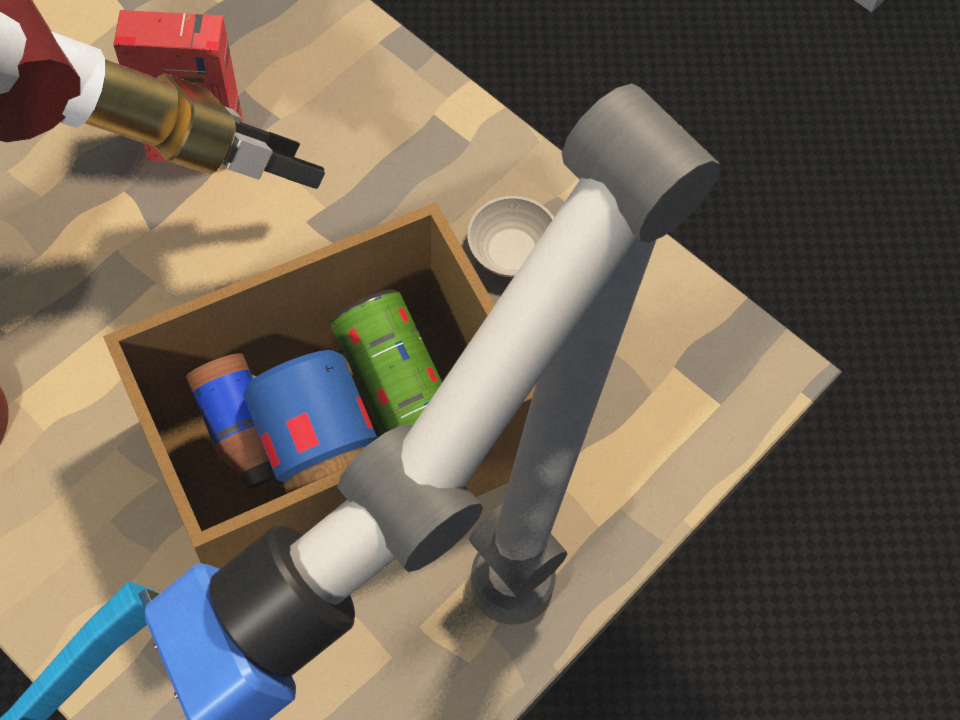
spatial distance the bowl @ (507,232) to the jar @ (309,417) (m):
0.37
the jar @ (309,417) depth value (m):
1.17
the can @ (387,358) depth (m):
1.24
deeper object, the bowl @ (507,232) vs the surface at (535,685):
bowl @ (507,232)
